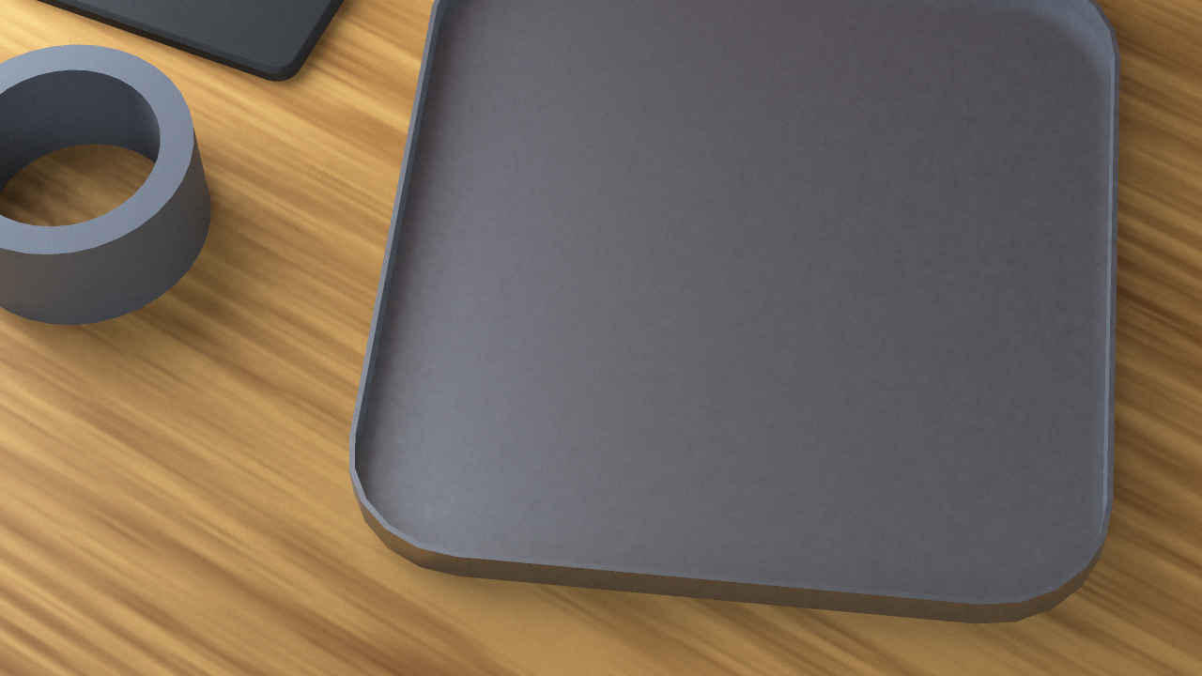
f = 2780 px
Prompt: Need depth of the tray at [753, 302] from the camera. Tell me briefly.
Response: Maybe 108.1 centimeters.

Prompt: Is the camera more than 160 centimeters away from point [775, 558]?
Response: nope

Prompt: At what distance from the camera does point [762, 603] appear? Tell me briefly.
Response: Estimated at 101.1 centimeters.

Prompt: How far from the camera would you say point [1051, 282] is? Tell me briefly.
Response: 108.4 centimeters from the camera.

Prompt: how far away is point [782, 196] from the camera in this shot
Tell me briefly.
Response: Roughly 110.9 centimeters from the viewpoint.

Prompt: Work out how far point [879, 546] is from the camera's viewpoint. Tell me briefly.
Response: About 102.1 centimeters from the camera.

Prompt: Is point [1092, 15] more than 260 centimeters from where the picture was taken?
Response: nope

